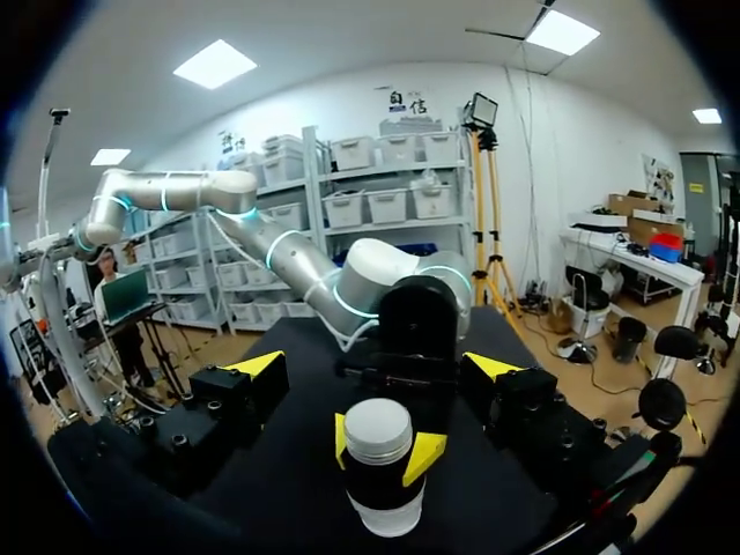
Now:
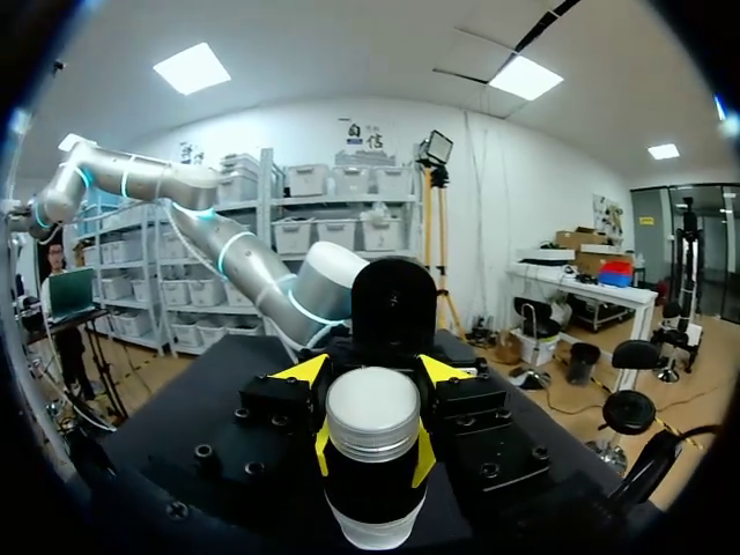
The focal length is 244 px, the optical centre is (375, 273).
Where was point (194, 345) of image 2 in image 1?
[252, 321]
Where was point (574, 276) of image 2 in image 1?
[625, 246]
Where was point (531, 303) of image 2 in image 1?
[582, 273]
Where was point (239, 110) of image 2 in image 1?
[272, 92]
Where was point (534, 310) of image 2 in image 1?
[585, 280]
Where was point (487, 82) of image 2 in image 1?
[524, 39]
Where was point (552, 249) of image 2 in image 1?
[604, 214]
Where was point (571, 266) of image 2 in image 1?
[623, 233]
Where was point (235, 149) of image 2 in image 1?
[276, 132]
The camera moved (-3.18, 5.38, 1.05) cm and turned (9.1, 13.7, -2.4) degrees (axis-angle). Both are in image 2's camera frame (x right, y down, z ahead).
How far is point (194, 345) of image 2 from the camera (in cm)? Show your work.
Same point in image 1: (252, 321)
Lens distortion: too large to triangulate
Depth by eye ≈ 157.1 cm
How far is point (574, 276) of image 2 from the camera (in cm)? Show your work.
Same point in image 1: (625, 246)
Lens distortion: too large to triangulate
Depth by eye ≈ 147.8 cm
